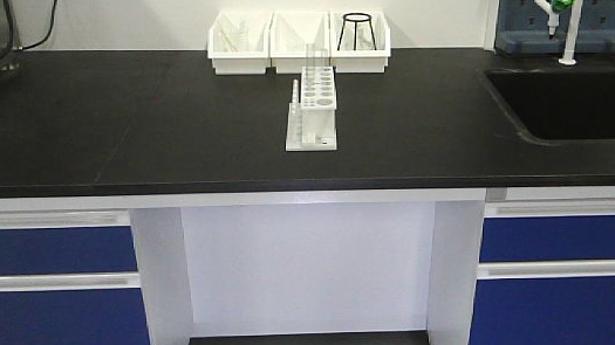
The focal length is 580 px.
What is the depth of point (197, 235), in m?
1.51
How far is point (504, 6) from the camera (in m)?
1.63
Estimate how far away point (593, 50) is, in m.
1.63
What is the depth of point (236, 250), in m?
1.54
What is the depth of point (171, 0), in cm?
164.1
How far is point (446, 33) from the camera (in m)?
1.68
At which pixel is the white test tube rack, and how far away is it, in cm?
(311, 123), 114.9 cm
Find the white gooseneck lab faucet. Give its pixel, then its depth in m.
(569, 1), 1.503 m
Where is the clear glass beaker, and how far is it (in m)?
(239, 28), 1.632 m
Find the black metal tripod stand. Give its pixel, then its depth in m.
(368, 19), 1.641 m
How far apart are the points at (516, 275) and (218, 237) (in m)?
0.76
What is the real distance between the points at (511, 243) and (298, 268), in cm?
64.4
